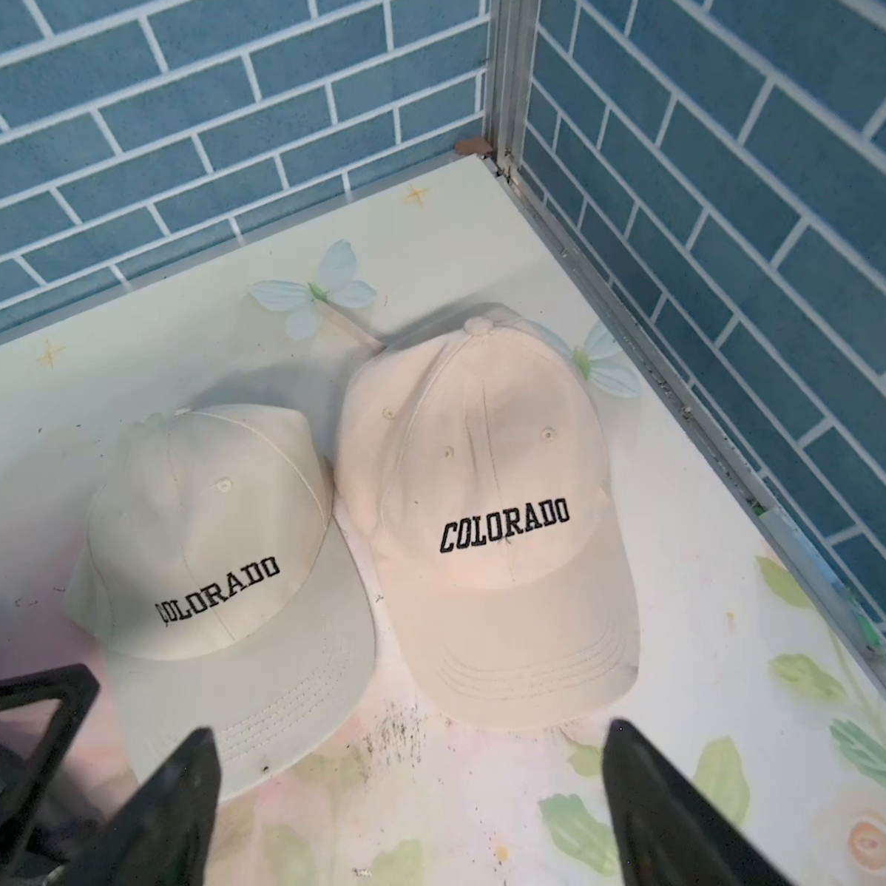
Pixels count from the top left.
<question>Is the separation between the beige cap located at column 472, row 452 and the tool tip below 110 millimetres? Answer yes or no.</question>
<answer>No.</answer>
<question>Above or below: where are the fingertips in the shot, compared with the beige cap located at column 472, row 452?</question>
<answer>Below.</answer>
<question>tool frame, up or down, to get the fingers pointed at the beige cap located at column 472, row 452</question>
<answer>Down.</answer>
